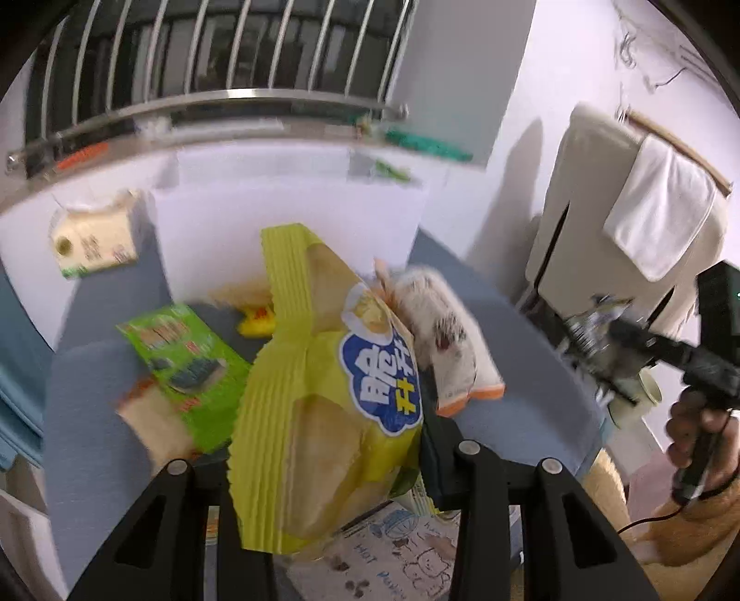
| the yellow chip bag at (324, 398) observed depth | 7.3cm |
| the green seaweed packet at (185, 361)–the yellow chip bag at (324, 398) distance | 16.1cm |
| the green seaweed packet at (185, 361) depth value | 17.9cm |
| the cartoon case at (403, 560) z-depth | 12.3cm |
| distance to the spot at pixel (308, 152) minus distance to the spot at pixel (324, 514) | 32.3cm |
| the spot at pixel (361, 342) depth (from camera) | 9.0cm |
